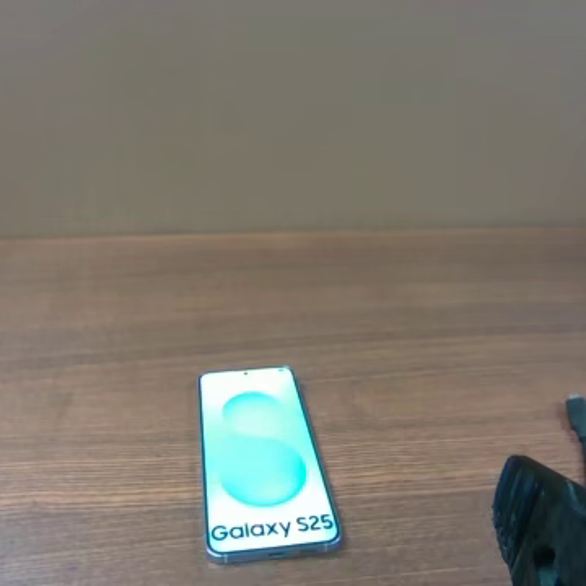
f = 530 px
how far in front of the tool tip is the phone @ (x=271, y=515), along the approach -> 5.2 inches more.
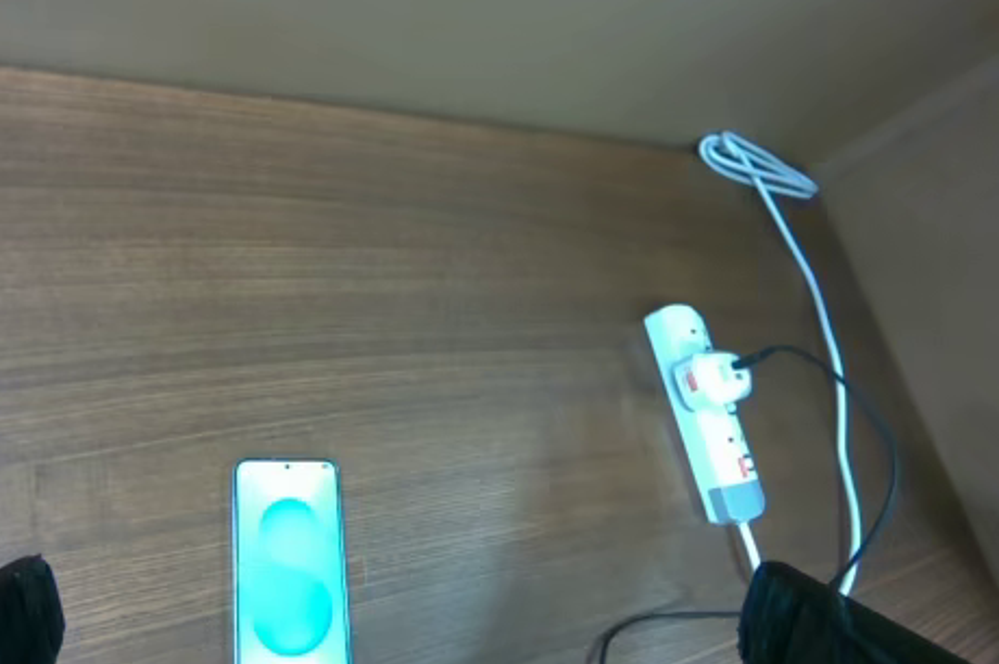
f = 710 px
how far in front of the tool tip is the phone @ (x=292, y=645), along the approach -> 9.0 inches more.
